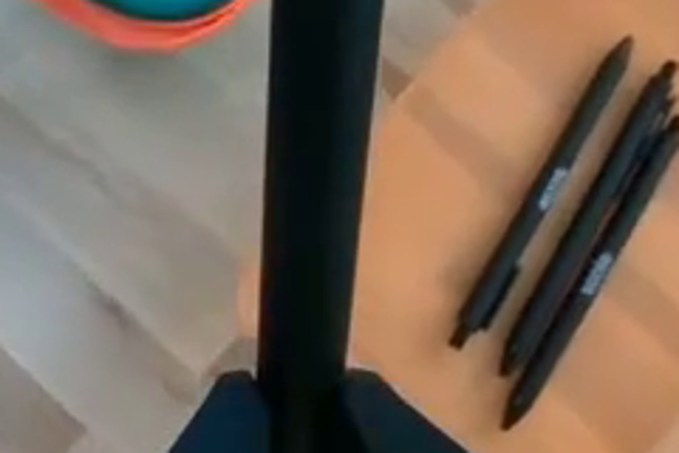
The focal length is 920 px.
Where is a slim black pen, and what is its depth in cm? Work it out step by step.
Location: (643, 120)
Edge pixels: (503, 373), (675, 64)
Apparent size = √((675 − 503)² + (373 − 64)²) = 354 px
Physical size ≈ 14.5 cm
Distance from the camera = focal length × physical size / apparent size = 920 × 14.5 / 354 = 37.7 cm
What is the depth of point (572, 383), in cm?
37.2
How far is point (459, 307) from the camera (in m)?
0.370
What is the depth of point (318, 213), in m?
0.096
